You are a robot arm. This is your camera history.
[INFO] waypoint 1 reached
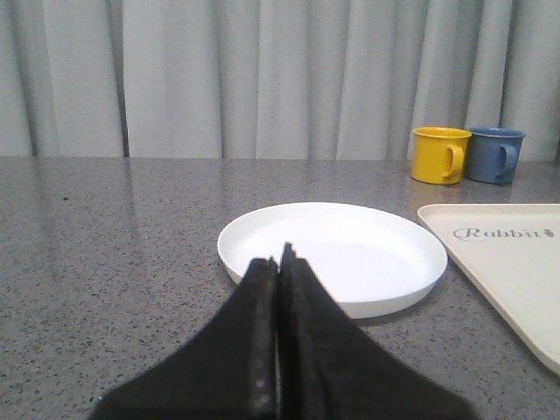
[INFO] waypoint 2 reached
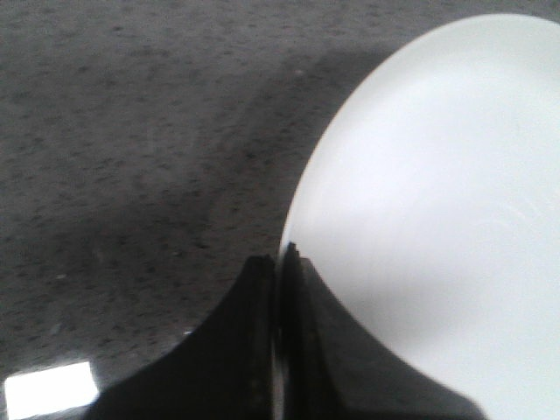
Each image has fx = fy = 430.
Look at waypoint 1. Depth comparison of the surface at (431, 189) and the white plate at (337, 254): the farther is the surface at (431, 189).
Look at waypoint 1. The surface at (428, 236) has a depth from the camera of 37.5 centimeters.
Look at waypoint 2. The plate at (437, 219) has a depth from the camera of 17.5 centimeters.
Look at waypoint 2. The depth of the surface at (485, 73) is 17.6 centimeters.
